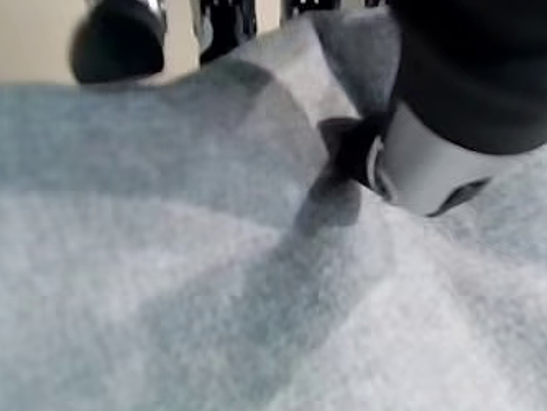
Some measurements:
| distance the surface at 7,260 to the surface at 112,181 | 2 centimeters |
| distance the surface at 403,117 to the surface at 109,364 | 7 centimeters |
| distance the surface at 408,120 to the surface at 248,226 | 4 centimeters |
| depth to the surface at 248,226 | 11 centimeters |
| the surface at 7,260 depth estimate | 9 centimeters |
